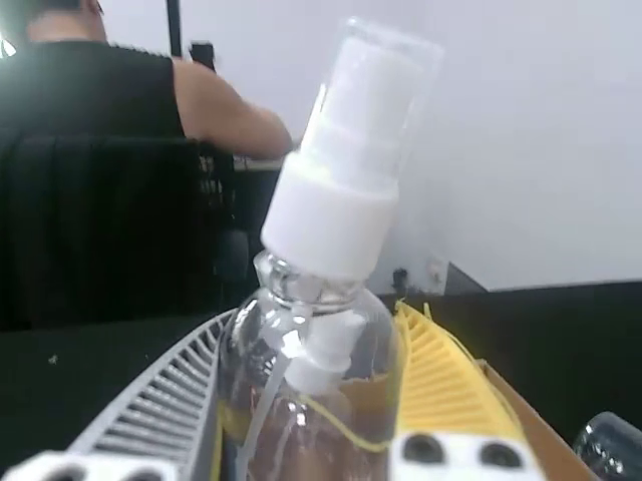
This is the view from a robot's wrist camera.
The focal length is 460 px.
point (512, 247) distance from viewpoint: 1118 millimeters
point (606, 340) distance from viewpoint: 452 millimeters
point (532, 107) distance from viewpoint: 1041 millimeters
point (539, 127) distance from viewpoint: 1021 millimeters
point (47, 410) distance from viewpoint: 341 millimeters
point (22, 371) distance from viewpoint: 388 millimeters
